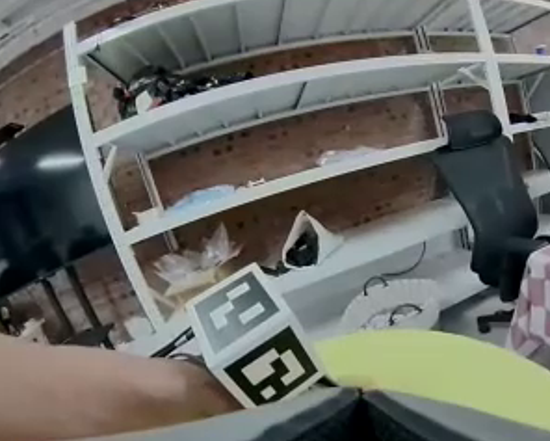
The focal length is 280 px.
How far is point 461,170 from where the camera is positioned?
106.0 centimetres

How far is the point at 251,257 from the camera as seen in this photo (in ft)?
6.163

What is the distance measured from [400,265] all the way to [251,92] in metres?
1.480

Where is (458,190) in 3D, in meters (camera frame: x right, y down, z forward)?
(0.768, -0.146, 1.030)

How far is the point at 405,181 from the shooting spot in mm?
1882

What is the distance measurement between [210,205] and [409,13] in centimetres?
165.3

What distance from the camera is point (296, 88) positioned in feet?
4.279

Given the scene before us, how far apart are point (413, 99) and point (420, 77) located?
39.2cm

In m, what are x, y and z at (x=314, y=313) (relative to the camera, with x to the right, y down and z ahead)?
(0.241, 0.600, 1.747)

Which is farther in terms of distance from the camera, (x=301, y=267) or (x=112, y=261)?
(x=112, y=261)

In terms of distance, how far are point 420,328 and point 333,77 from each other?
1.157 meters

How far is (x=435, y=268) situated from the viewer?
168.7 cm

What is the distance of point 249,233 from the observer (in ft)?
6.119

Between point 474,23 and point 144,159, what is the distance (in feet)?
6.703

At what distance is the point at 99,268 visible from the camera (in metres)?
1.853

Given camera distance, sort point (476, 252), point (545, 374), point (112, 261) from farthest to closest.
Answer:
1. point (112, 261)
2. point (476, 252)
3. point (545, 374)

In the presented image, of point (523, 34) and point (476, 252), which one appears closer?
point (476, 252)

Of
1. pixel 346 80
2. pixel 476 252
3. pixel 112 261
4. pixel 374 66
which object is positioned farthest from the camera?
pixel 112 261

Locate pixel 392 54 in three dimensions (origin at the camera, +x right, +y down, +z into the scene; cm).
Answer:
(77.2, -121.6, 176.5)

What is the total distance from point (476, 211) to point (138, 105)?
150.9 cm

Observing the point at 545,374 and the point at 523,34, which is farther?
the point at 523,34

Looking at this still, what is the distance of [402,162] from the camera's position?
6.138 feet

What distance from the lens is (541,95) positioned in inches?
62.52
